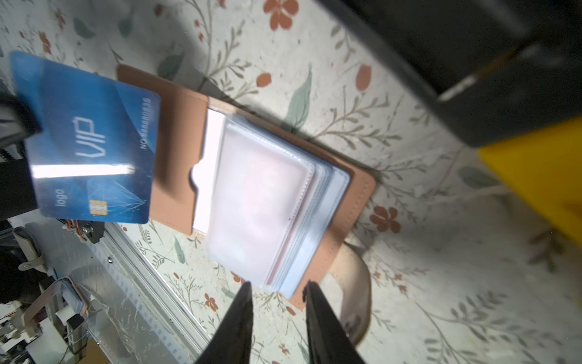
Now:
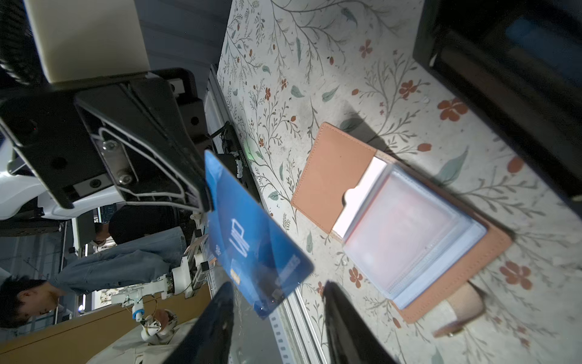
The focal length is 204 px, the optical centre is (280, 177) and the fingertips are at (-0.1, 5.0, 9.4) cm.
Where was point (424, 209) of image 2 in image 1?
[276, 167]
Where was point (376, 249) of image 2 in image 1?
[242, 238]
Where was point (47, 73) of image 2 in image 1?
out of view
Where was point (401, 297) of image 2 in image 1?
[285, 285]
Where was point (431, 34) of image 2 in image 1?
out of view
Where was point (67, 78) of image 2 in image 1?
out of view
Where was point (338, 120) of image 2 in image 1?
[152, 64]
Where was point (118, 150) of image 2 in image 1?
out of view
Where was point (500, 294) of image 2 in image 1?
[375, 246]
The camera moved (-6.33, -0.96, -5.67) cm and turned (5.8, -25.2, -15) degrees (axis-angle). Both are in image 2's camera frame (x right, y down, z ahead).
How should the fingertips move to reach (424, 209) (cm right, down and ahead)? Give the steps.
Match in image 1: (276, 167)
Lens distortion: small
Without the rotation = (276, 167) rotated by (-5.8, 25.2, 15) degrees = (370, 200)
Parallax in x = 370 - 424 = -54 px
Pixels from centre = 370 - 280 = 90 px
Depth = (focal length × move right - pixels from centre × move ahead) / parallax = (204 × (-6.33) - 90 × (-5.67)) / (-54) = (-1291.32 - (-510.3)) / (-54) = -781.02 / (-54) = 14.5 cm
Right of the camera ≈ 10.3 cm
Down from the camera ≈ 2.1 cm
From the fingertips = (right, down, depth) - fingertips = (10.3, 2.1, 14.5) - (-0.1, 5.0, 9.4) = (10.4, -2.9, 5.1) cm
Between the fingers? no
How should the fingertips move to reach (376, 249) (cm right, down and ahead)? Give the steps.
Match in image 1: (242, 238)
Lens distortion: small
Without the rotation = (242, 238) rotated by (-5.8, 25.2, 15) degrees = (314, 261)
Parallax in x = 314 - 376 = -62 px
Pixels from centre = 314 - 280 = 34 px
Depth = (focal length × move right - pixels from centre × move ahead) / parallax = (204 × (-6.33) - 34 × (-5.67)) / (-62) = (-1291.32 - (-192.78)) / (-62) = -1098.54 / (-62) = 17.7 cm
Right of the camera ≈ 8.3 cm
Down from the camera ≈ 5.8 cm
From the fingertips = (right, down, depth) - fingertips = (8.3, 5.8, 17.7) - (-0.1, 5.0, 9.4) = (8.4, 0.8, 8.3) cm
Between the fingers? no
